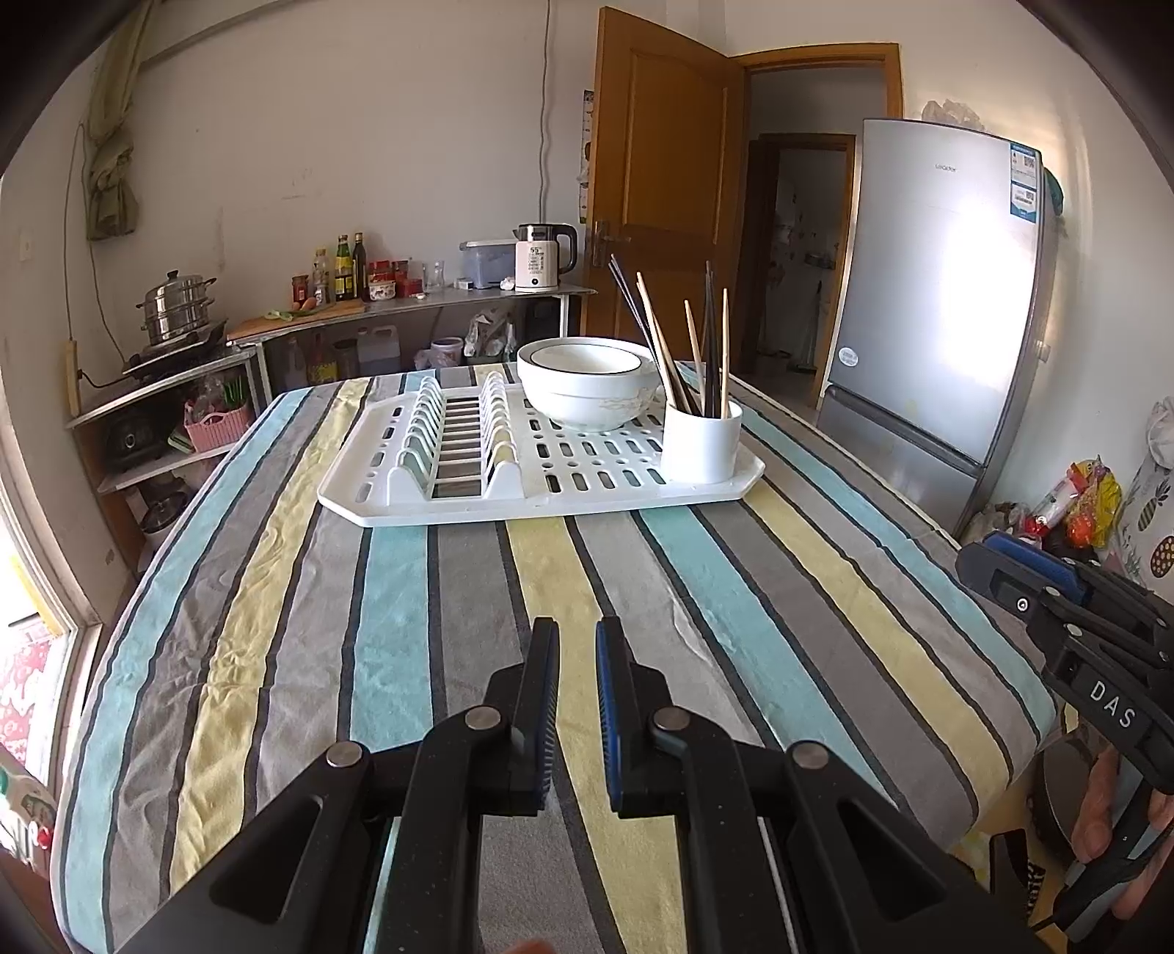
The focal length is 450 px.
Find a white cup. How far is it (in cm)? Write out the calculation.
Pixel: (698, 452)
Endpoints: (663, 438), (738, 445)
Size in the image = √((738 - 663)² + (445 - 438)²) = 75 px
True size ≈ 6.5 cm
Depth = focal length · true size / size in the image = 450 · 6.5 / 75 = 39.0 cm
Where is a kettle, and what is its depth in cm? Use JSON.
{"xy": [536, 253], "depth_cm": 128.3}
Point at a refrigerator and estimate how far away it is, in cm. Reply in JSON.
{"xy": [939, 336], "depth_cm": 71.0}
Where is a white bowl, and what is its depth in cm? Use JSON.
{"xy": [585, 382], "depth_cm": 40.2}
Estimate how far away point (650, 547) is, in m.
0.322
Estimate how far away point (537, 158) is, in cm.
144.0
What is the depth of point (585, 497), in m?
0.355
